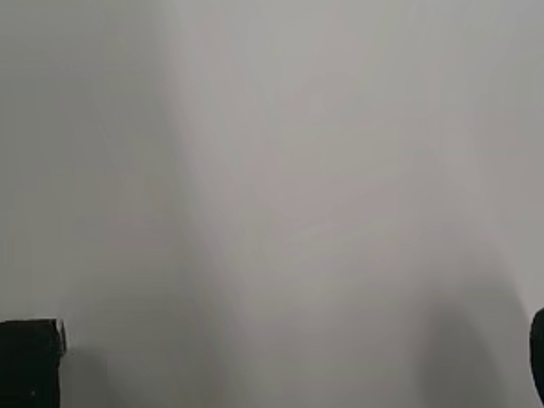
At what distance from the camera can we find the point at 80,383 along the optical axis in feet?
0.342

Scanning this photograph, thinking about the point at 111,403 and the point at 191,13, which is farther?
the point at 191,13

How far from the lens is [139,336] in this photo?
0.109 meters

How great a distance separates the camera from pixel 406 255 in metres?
0.122

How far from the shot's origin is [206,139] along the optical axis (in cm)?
13.2

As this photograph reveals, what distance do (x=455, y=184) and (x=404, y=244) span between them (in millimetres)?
17

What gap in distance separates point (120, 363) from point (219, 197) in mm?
34

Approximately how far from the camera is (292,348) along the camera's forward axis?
0.365 ft

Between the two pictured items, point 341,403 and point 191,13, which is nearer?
point 341,403

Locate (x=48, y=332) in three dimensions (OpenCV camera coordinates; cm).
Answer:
(-2.9, 1.6, 9.1)

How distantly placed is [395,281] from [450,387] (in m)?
0.020

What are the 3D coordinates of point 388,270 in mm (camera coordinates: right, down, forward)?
(20, 11, 121)

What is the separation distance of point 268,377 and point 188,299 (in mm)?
18

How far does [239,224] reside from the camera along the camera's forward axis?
123 mm

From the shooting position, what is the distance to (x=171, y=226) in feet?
0.398

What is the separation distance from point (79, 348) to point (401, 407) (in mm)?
50

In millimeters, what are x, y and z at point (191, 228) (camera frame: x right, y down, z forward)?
(-13, 4, 121)

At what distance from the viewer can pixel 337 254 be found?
122mm

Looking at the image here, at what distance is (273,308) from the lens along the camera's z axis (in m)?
0.115

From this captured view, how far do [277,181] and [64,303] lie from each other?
4.2 centimetres
